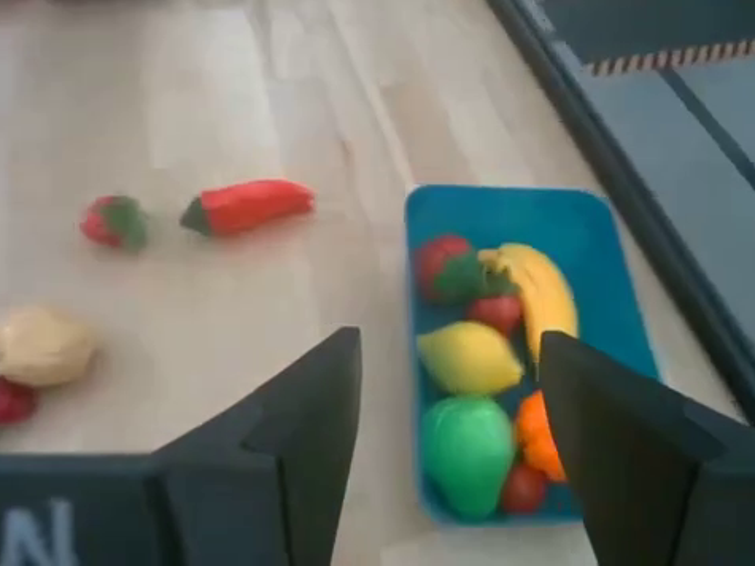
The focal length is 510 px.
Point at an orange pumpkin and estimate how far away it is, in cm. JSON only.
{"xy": [534, 436], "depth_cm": 27.0}
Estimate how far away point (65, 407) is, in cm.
28.6
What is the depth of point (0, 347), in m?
0.268
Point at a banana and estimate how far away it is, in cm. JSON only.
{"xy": [520, 261], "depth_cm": 32.8}
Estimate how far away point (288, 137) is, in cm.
40.4
